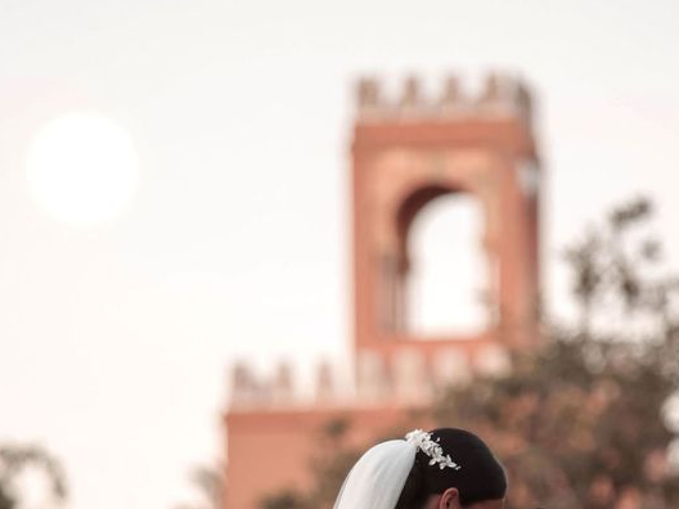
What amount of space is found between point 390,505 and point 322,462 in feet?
86.7

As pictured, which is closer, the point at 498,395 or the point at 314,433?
the point at 498,395

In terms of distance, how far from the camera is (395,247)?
141ft

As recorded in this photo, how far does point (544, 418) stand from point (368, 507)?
21563mm

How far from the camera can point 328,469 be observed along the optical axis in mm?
29809

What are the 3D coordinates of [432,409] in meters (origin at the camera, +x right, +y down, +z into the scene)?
(0.97, 1.61, 27.48)

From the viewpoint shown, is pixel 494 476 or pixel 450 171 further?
pixel 450 171

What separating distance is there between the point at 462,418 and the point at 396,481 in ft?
72.2

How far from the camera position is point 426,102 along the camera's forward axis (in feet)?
141

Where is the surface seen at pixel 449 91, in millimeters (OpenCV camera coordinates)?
(1774, -2624, 42522)

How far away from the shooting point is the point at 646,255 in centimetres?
2508

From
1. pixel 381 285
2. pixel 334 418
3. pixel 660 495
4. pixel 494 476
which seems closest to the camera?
pixel 494 476

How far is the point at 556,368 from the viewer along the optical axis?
2587cm

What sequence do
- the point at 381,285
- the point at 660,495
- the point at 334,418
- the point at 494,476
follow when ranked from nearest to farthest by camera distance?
the point at 494,476 → the point at 660,495 → the point at 334,418 → the point at 381,285

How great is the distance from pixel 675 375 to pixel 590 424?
1014 millimetres

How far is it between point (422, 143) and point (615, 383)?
17.8 metres

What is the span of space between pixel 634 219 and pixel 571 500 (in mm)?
2761

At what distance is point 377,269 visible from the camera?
42.6 metres

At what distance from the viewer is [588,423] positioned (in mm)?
25310

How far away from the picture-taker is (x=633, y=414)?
25.4m

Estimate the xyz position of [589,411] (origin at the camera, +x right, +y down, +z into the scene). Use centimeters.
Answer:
(244, 154, 2576)

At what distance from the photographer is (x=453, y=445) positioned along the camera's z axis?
474 centimetres

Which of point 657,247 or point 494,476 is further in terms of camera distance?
point 657,247
